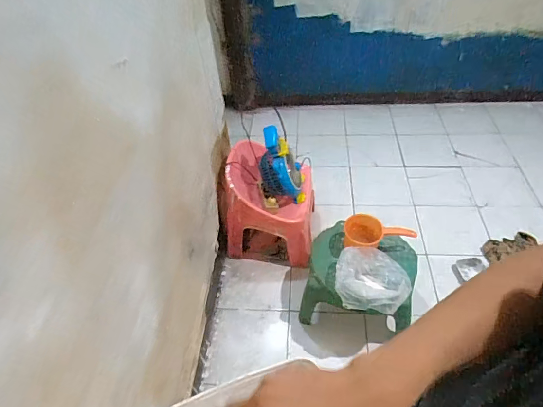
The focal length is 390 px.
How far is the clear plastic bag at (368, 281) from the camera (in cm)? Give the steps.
Edge pixels: (334, 280), (410, 281)
Actual span ≈ 25.0 cm
Apparent span = √((410 − 334)² + (281 − 280)²) = 76 px
Distance = focal length × actual span ÷ apparent span = 390 × 25.0 ÷ 76 = 128.3 cm
